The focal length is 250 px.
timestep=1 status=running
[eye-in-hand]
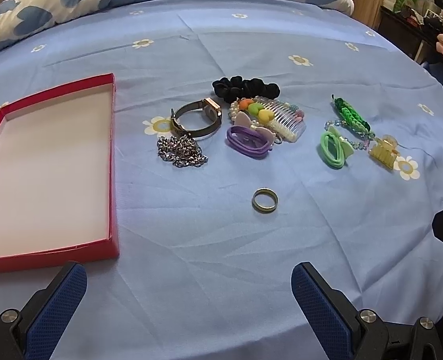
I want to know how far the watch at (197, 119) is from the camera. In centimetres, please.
29.4 cm.
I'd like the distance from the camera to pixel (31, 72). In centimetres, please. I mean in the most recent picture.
38.5 cm.
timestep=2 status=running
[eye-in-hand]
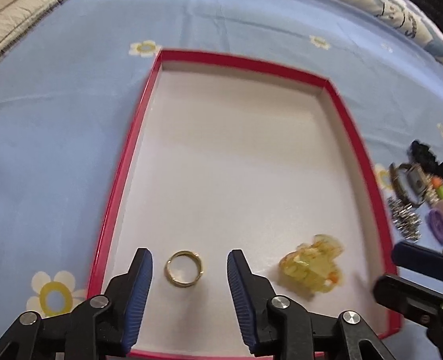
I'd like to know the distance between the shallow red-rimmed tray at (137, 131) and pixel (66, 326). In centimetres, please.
16.2 cm.
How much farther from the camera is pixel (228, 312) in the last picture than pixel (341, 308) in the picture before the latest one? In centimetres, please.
6.7 cm.
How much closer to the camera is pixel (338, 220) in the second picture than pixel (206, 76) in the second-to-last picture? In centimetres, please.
17.1 cm.
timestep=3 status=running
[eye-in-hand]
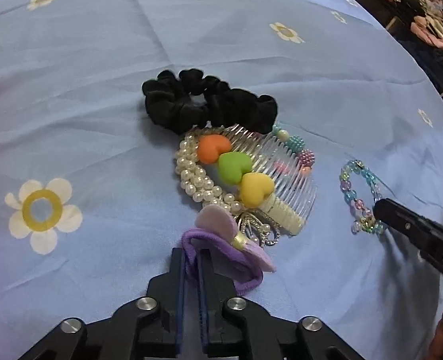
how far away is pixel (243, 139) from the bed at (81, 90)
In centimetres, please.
12.1 cm.
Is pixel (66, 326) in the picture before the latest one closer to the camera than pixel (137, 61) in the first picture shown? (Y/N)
Y.
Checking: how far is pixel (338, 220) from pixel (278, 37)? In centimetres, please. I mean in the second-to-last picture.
32.4 cm.
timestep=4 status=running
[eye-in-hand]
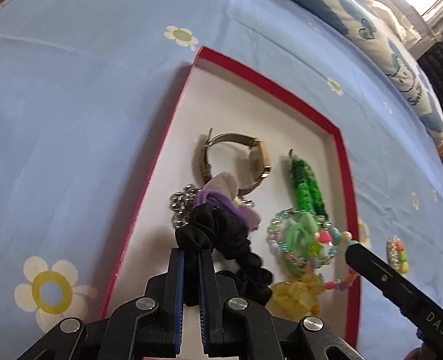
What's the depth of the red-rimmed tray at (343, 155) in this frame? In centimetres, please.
28.5 cm.
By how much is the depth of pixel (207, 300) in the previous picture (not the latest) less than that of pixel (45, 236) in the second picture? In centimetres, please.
5.8 cm.
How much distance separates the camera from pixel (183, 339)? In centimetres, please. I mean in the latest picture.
13.0 cm.
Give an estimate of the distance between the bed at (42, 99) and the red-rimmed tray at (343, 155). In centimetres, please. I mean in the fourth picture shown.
33.0 cm.
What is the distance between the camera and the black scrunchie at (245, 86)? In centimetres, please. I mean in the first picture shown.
30.8 cm.
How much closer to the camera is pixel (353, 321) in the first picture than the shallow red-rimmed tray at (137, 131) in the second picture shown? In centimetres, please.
12.8 cm.
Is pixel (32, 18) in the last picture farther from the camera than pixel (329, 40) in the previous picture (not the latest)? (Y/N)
N.
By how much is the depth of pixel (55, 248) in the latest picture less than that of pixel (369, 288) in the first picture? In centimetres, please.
4.9 cm.
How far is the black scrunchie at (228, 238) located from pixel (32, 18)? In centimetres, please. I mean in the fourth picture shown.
32.8 cm.
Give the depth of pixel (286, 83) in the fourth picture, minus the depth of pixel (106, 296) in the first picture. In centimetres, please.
18.3 cm.
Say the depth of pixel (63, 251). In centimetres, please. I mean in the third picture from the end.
13.7 cm.
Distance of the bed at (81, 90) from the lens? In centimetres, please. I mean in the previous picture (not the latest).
15.0 cm.
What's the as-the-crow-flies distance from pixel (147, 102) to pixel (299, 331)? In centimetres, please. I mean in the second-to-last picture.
14.2 cm.
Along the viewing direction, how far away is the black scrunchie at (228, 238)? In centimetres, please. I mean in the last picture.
14.8 cm.
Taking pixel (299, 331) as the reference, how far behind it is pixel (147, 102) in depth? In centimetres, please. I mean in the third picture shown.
7.5 cm.
